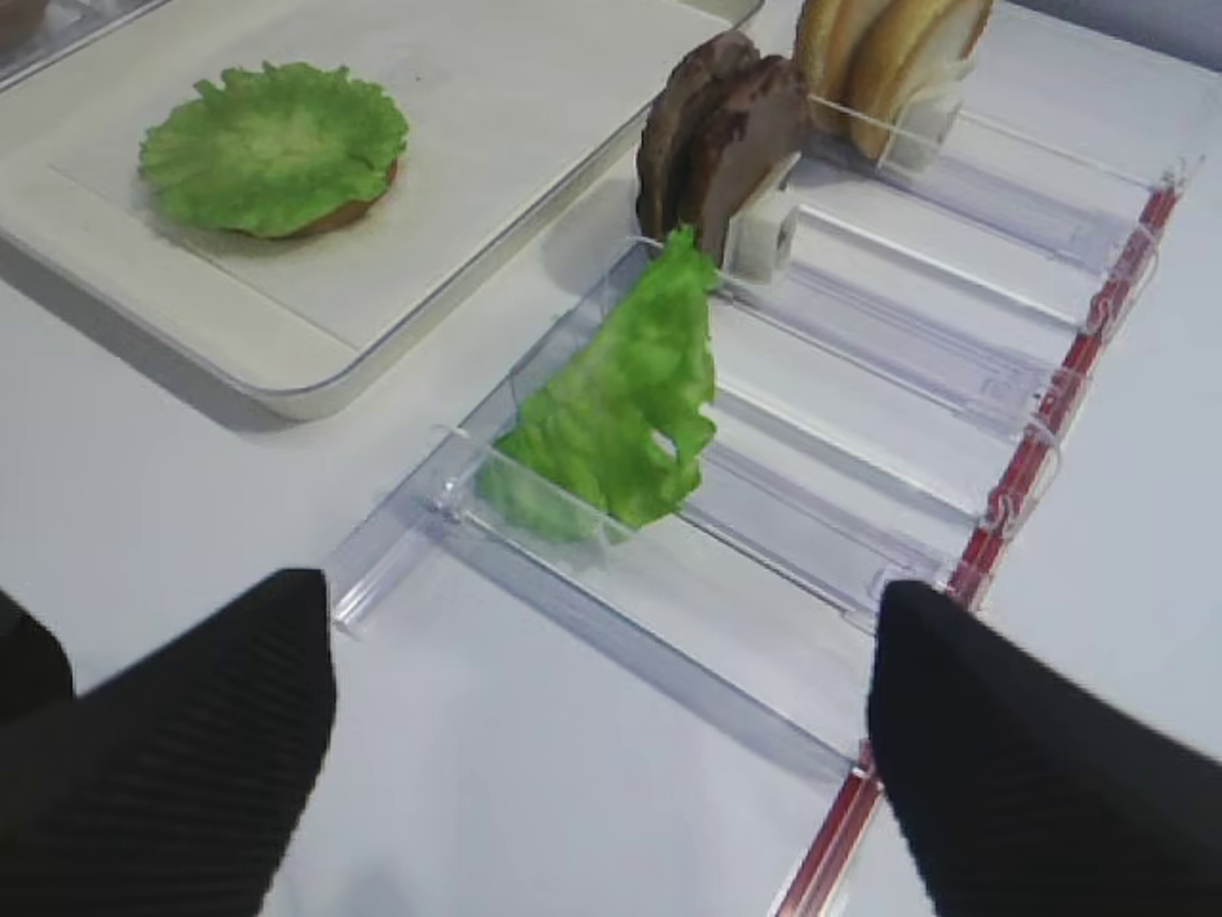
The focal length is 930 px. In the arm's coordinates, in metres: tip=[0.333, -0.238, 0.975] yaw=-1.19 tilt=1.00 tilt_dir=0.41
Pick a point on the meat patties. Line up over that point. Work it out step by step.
Meat patties: pixel (722, 138)
Where the gripper would land: (636, 879)
Offset right in the image ≈ 0.036 m
Offset up in the image ≈ 0.227 m
Image right, in the arm's axes = (cos(yaw), sin(yaw)) = (cos(-1.19), sin(-1.19)) = (0.372, -0.928)
Image up, in the arm's axes = (-sin(yaw), cos(yaw)) = (0.928, 0.372)
Move = offset right · image right + offset up · image up = 0.036 · (0.372, -0.928) + 0.227 · (0.928, 0.372) = (0.224, 0.051) m
Target = tip + move = (0.333, -0.238) + (0.224, 0.051) = (0.557, -0.187) m
Length of the move = √(0.224² + 0.051²) = 0.230 m
Lined up already (within 0.02 m)? 0.230 ≥ 0.02, so no
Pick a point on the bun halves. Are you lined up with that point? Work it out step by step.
Bun halves: pixel (888, 48)
Where the gripper would land: (636, 879)
Offset right in the image ≈ 0.110 m
Offset up in the image ≈ 0.301 m
Image right, in the arm's axes = (cos(yaw), sin(yaw)) = (cos(-1.19), sin(-1.19)) = (0.372, -0.928)
Image up, in the arm's axes = (-sin(yaw), cos(yaw)) = (0.928, 0.372)
Move = offset right · image right + offset up · image up = 0.110 · (0.372, -0.928) + 0.301 · (0.928, 0.372) = (0.320, 0.010) m
Target = tip + move = (0.333, -0.238) + (0.320, 0.010) = (0.653, -0.228) m
Length of the move = √(0.320² + 0.010²) = 0.320 m
Lined up (within 0.02 m)? 0.320 ≥ 0.02, so no
